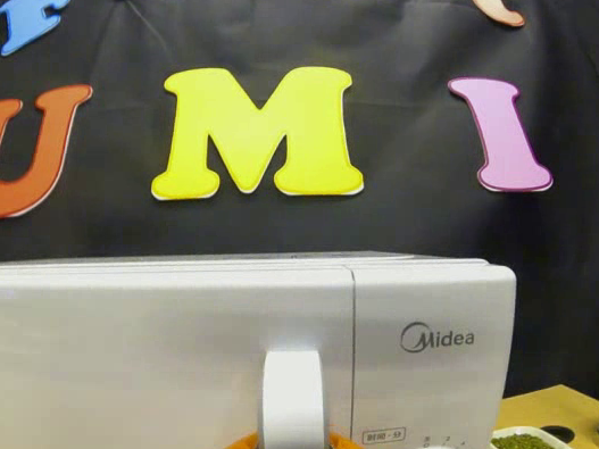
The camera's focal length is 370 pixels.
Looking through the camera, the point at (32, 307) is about 119 millimeters away.
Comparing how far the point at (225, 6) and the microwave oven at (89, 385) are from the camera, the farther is the point at (225, 6).
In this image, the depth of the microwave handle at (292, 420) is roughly 100 millimeters.
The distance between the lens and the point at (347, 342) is 127 millimeters.
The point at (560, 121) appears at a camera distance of 626 millimeters.
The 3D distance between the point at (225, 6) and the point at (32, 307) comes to 761 millimeters.
